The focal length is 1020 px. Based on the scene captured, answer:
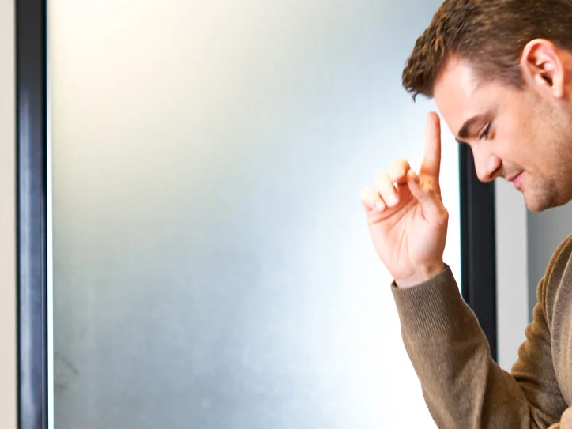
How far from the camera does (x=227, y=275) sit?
6.78ft

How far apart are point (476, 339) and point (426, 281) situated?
9 centimetres

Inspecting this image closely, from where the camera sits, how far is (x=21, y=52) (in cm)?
202

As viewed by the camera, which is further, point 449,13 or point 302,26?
point 302,26

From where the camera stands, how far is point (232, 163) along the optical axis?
82.2 inches

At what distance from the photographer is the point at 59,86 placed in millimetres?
2054

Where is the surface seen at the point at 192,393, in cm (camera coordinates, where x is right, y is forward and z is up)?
(-19, 203, -36)

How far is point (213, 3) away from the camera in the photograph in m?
2.12

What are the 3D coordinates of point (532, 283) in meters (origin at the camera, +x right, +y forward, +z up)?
(0.51, 2.12, -0.14)

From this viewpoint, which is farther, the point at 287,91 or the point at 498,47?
the point at 287,91

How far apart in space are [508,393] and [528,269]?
35.3 inches

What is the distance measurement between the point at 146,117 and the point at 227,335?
47 cm

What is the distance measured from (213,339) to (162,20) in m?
0.65

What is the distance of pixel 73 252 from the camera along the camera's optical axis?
2024mm

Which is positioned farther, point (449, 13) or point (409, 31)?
point (409, 31)

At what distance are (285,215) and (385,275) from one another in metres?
0.24

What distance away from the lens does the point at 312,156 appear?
83.4 inches

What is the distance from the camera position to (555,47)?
1.18 metres

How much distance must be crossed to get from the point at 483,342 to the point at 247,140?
0.94 m

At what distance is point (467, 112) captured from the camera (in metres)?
1.22

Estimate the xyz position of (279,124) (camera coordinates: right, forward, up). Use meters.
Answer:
(-0.01, 2.11, 0.18)
